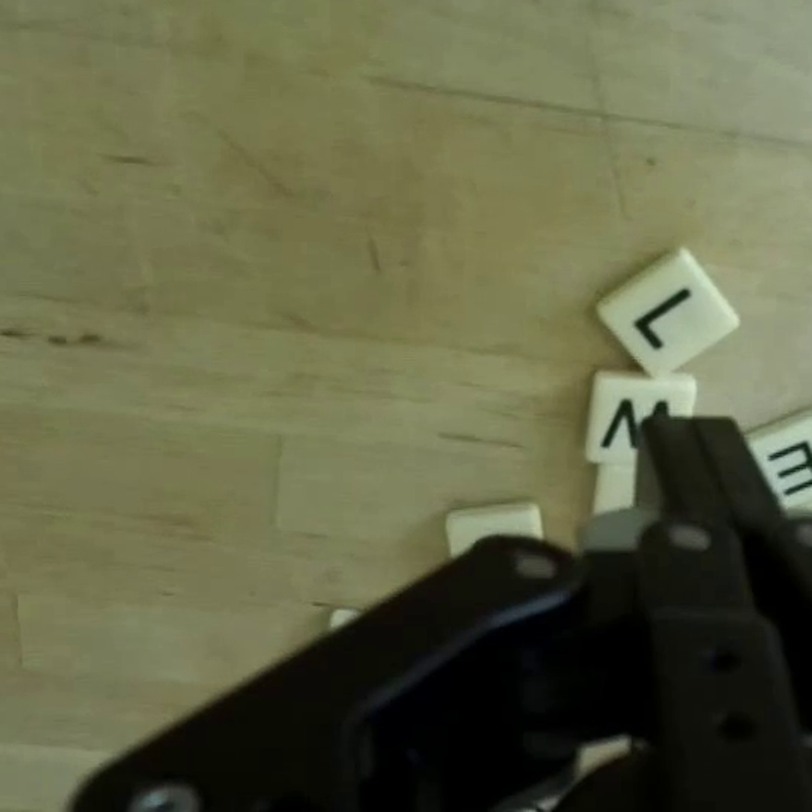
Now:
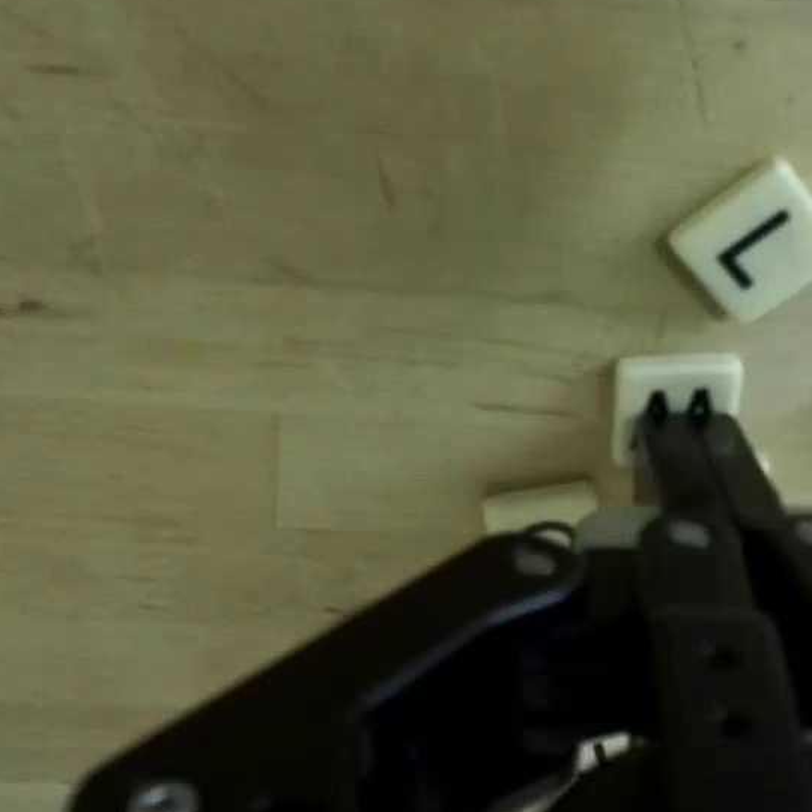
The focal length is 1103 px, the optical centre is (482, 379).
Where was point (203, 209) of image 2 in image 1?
[232, 269]
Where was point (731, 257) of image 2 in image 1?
[645, 324]
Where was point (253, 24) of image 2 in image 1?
[278, 132]
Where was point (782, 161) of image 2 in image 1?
[685, 250]
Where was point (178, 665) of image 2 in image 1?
[187, 646]
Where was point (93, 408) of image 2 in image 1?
[134, 423]
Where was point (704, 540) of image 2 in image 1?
on the gripper
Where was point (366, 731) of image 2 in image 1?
on the gripper
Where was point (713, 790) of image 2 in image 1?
on the gripper
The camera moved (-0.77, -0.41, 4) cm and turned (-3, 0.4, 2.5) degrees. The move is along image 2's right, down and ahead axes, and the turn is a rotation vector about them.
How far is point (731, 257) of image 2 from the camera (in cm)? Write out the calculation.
In image 1: (645, 324)
Lens distortion: small
Without the rotation = (645, 324) rotated by (3, -0.4, -2.5) degrees = (634, 259)
Disparity in x = 634 - 731 = -97 px
Pixels from centre = 634 - 482 = 152 px
Depth = (focal length * move right - pixels from centre * move ahead) / disparity = (1103 * (-0.77) - 152 * 4) / (-97) = (-849.31 - 608) / (-97) = -1457.31 / (-97) = 15.0 cm
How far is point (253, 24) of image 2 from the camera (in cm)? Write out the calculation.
In image 1: (278, 132)
Lens distortion: small
Without the rotation = (278, 132) rotated by (3, -0.4, -2.5) degrees = (255, 80)
Disparity in y = 80 - 24 = 56 px
Pixels from centre = 80 - 379 = -299 px
Depth = (focal length * move down - pixels from centre * move ahead) / disparity = (1103 * (-0.41) - (-299) * 4) / 56 = (-452.23 - (-1196)) / 56 = 743.77 / 56 = 13.3 cm
